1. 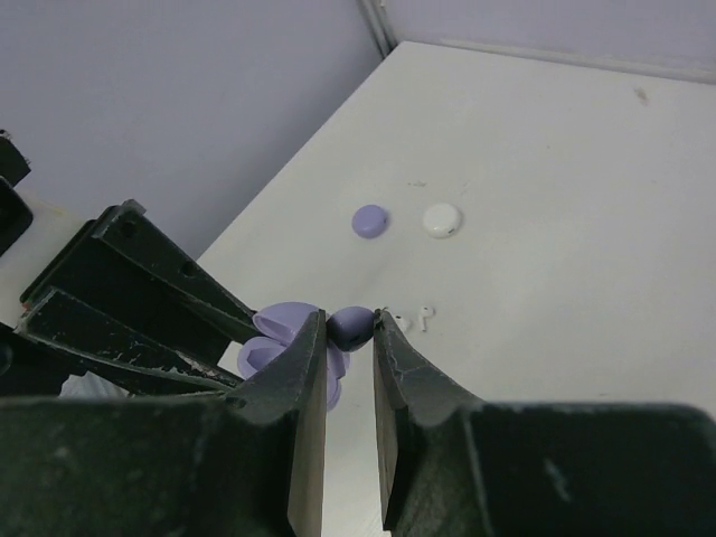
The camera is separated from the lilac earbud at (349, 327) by 139 millimeters.
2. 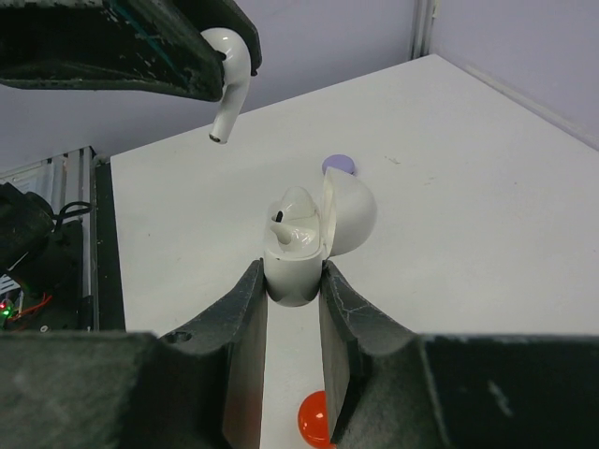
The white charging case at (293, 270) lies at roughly 116 millimeters from the camera.
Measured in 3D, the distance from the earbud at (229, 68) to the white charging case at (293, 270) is 62 millimeters.
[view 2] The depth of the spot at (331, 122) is 656 millimeters.
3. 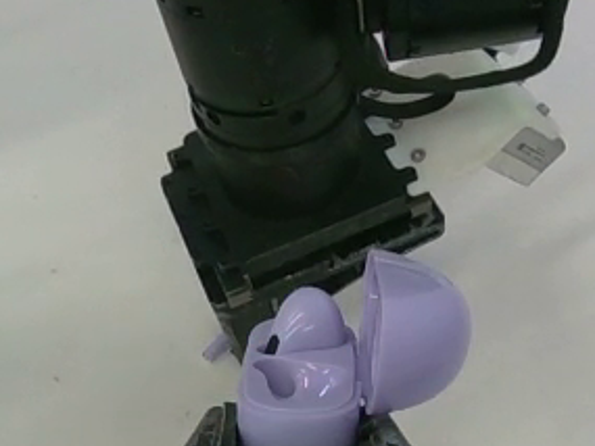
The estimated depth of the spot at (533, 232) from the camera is 450 millimeters.
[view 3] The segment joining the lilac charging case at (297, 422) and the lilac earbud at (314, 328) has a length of 27 millimeters.
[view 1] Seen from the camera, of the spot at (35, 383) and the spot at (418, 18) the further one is the spot at (418, 18).
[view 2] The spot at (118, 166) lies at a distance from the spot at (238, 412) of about 670 millimeters.
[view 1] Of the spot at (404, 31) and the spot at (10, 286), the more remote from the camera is the spot at (404, 31).
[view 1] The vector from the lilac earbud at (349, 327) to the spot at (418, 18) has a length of 783 millimeters.
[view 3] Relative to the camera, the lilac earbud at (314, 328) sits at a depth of 146 millimeters.
